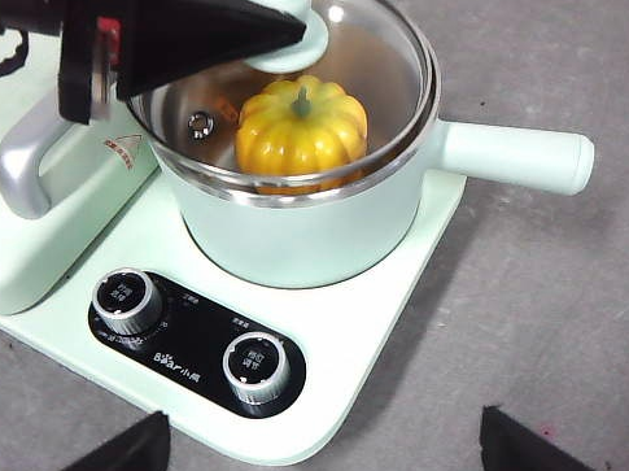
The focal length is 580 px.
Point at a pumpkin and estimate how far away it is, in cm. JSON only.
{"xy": [300, 123], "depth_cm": 33.5}
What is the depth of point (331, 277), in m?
0.337
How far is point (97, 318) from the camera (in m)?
0.333
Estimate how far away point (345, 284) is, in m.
0.341
